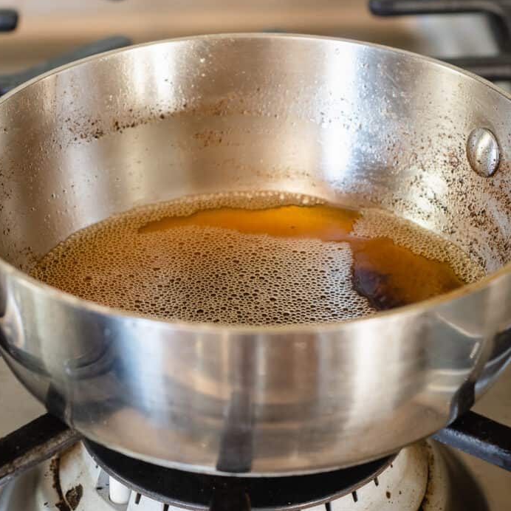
How long is the melted butter near 255,259 at its longest point?
(A) 21cm
(B) 15cm
(C) 10cm
Answer: B
The burner cap — real length?
(A) 3cm
(B) 5cm
(C) 2cm
(D) 8cm
Answer: D
So how far away from us is the melted butter near 255,259 in this picture?
(A) 51cm
(B) 24cm
(C) 35cm
(D) 75cm
Answer: A
